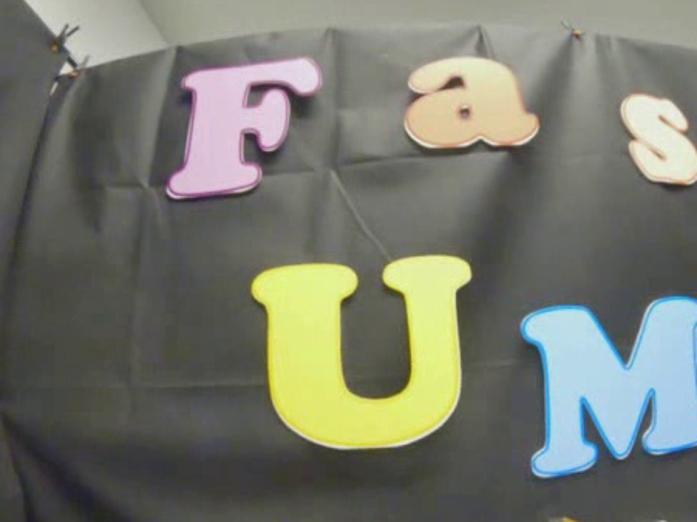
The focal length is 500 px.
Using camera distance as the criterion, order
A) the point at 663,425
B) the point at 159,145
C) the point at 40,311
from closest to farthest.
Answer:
the point at 663,425, the point at 40,311, the point at 159,145

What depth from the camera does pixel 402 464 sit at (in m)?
0.68

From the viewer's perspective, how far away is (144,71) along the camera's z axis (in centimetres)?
97.6

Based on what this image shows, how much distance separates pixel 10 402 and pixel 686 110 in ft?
5.02

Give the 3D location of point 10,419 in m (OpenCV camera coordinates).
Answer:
(-0.634, 0.299, 0.706)

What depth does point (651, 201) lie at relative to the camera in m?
0.80

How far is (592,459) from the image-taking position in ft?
2.19

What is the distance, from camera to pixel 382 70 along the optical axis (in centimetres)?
93.8

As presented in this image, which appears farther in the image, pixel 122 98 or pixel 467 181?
pixel 122 98

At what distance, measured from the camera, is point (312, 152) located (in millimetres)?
888

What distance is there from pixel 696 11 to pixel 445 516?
2.61 m

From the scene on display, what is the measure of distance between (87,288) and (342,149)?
54.0 cm

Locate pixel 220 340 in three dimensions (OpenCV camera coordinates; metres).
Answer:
(-0.208, 0.140, 0.765)

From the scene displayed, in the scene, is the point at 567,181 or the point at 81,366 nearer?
the point at 81,366

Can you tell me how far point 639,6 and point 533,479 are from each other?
2.37 meters

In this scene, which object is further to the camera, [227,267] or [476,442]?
[227,267]

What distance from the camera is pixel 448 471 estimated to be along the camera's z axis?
0.68 metres

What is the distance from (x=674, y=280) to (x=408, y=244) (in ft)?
1.62

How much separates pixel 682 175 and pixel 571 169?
0.25 metres

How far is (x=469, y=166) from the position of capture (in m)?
0.85

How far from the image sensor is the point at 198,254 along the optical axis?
0.83 metres

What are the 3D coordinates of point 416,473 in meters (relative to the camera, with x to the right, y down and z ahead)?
(0.097, 0.363, 0.675)

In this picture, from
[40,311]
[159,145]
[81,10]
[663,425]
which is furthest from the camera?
[81,10]
